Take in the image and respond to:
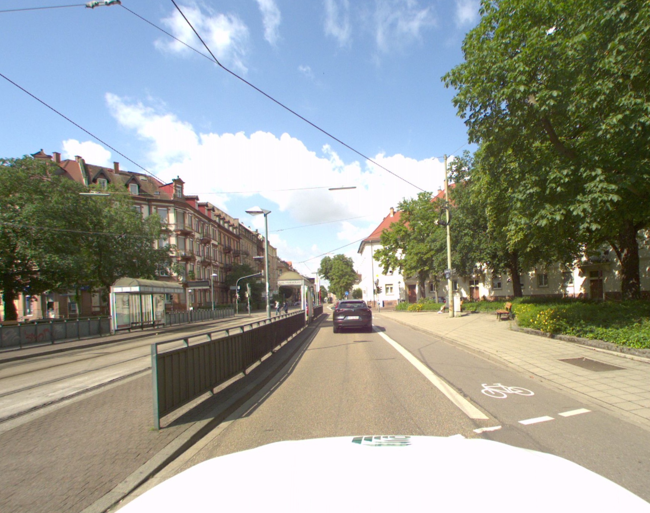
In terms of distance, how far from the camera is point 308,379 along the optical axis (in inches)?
271

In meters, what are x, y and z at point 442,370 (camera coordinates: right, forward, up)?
(2.49, 7.10, -2.35)

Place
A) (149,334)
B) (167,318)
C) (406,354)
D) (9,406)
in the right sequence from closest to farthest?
(9,406) → (406,354) → (149,334) → (167,318)

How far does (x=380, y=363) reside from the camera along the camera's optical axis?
8.30 meters

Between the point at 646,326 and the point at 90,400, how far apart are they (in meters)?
11.4

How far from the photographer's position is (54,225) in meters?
29.1

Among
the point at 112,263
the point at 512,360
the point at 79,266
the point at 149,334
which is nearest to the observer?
the point at 512,360

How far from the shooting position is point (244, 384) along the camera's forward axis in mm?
6272

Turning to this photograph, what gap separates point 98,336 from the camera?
61.9ft

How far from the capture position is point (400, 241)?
54.0 m

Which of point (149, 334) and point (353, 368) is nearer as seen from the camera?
point (353, 368)

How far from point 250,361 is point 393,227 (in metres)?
39.8

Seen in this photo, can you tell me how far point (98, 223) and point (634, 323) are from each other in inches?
1440

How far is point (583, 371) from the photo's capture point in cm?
605

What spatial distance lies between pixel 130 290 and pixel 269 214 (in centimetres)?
1260

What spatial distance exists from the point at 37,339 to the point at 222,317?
22.2 m

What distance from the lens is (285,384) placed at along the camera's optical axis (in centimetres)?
654

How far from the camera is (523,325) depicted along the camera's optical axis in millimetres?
11673

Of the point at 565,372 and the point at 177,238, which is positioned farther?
the point at 177,238

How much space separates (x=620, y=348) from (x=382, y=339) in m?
7.41

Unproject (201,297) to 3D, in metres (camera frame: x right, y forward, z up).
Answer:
(-18.96, 60.35, -6.68)

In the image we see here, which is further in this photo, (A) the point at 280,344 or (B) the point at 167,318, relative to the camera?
(B) the point at 167,318

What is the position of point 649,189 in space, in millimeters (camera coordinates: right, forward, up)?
(6910, 6991, 1440)
